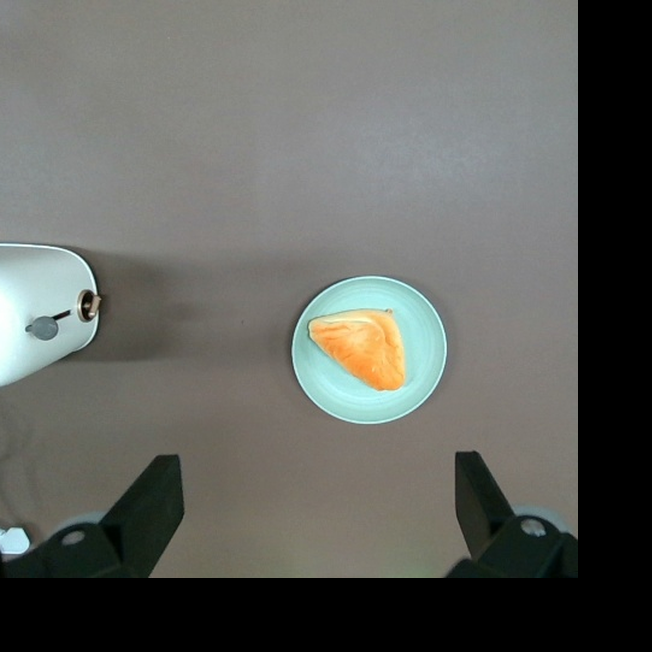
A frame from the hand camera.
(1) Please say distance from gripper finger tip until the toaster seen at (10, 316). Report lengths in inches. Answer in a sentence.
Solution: The toaster seen at (10, 316) sits 16.9 inches from the gripper's fingertips.
